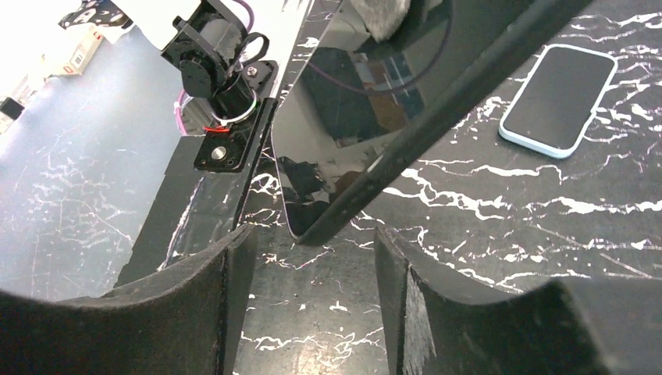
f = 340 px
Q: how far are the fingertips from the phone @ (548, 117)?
12.9 inches
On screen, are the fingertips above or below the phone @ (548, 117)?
below
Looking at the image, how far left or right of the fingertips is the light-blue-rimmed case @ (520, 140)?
right: 8.2 inches
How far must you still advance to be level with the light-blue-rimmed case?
7.2 inches
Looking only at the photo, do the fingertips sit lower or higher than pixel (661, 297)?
higher
